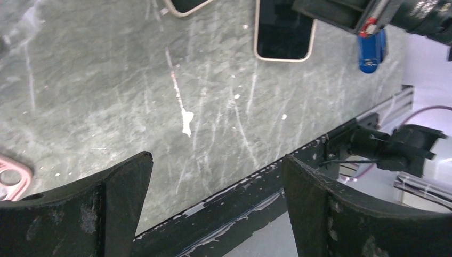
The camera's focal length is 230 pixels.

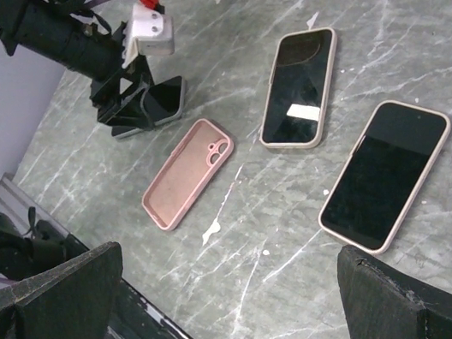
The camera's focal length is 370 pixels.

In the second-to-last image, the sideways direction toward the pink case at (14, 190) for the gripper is left.
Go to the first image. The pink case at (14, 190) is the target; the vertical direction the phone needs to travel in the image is down.
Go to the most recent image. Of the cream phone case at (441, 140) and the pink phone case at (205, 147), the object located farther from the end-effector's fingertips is the pink phone case.
